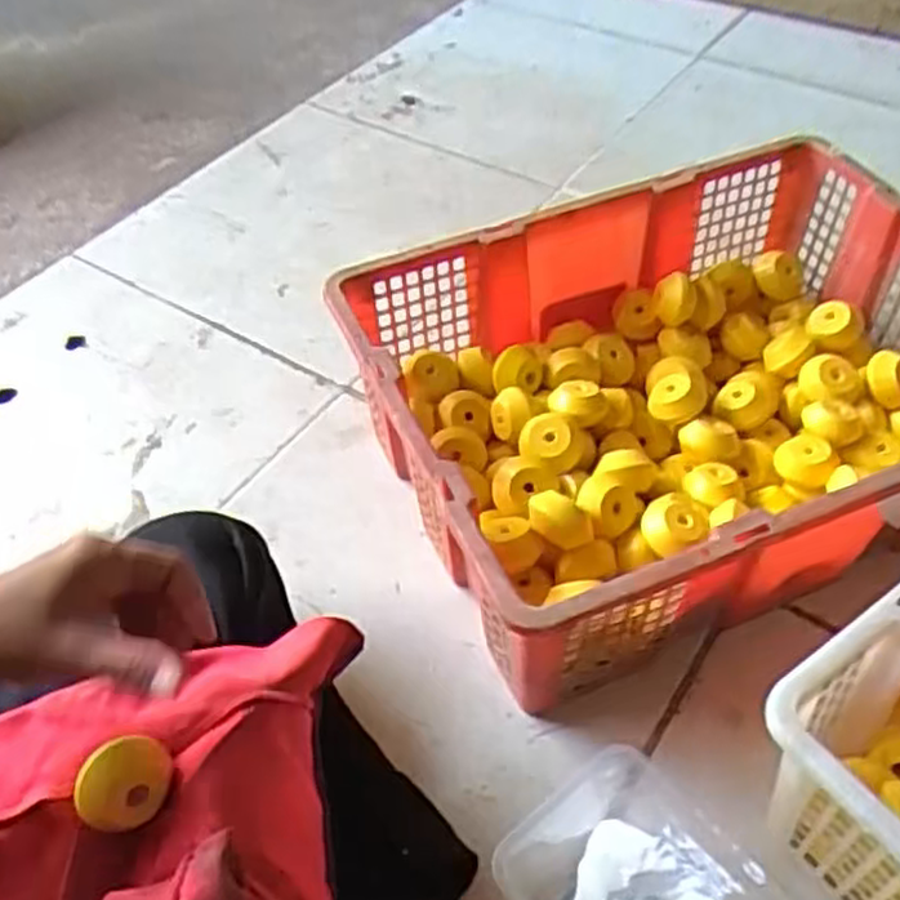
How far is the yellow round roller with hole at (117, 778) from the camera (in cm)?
46.5
